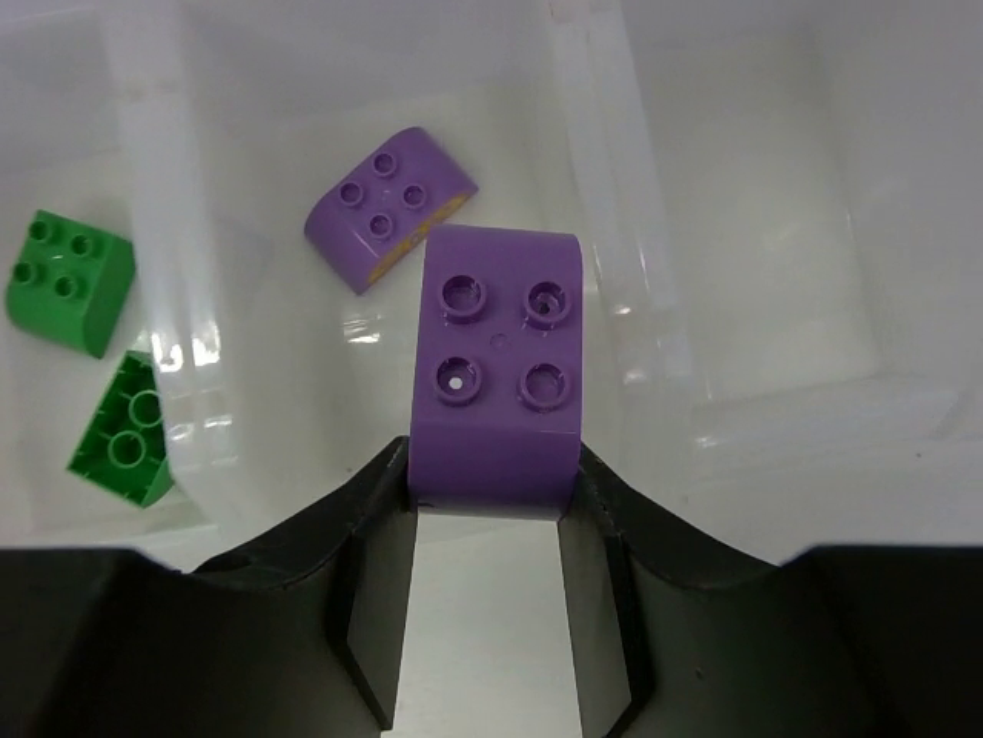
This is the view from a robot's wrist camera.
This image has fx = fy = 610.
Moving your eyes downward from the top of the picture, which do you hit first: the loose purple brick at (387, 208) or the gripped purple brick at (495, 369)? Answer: the loose purple brick
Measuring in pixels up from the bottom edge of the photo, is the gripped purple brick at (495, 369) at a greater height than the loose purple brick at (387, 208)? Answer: no
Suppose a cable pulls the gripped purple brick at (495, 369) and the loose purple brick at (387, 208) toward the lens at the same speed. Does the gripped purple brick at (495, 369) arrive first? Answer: yes
